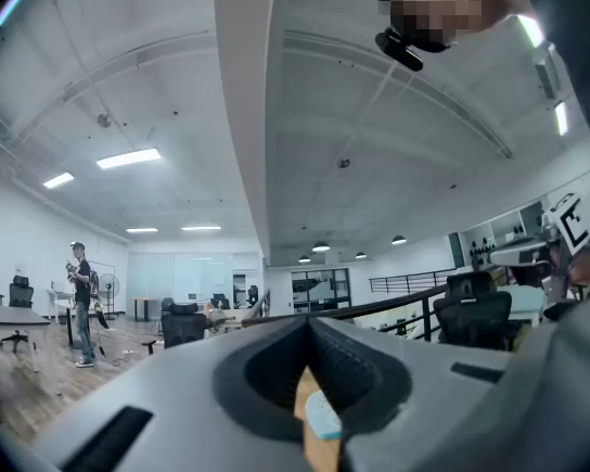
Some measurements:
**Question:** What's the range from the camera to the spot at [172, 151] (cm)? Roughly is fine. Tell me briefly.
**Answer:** The spot at [172, 151] lies at roughly 246 cm from the camera.

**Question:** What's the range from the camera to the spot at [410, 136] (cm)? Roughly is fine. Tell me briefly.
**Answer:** The spot at [410, 136] lies at roughly 232 cm from the camera.

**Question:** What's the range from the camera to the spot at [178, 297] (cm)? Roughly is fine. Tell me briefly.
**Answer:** The spot at [178, 297] lies at roughly 406 cm from the camera.

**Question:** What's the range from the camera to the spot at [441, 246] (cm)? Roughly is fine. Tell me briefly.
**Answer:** The spot at [441, 246] lies at roughly 473 cm from the camera.

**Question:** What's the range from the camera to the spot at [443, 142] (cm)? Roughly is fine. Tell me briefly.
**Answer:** The spot at [443, 142] lies at roughly 230 cm from the camera.

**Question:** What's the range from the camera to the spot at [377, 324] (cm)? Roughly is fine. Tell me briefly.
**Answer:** The spot at [377, 324] lies at roughly 699 cm from the camera.

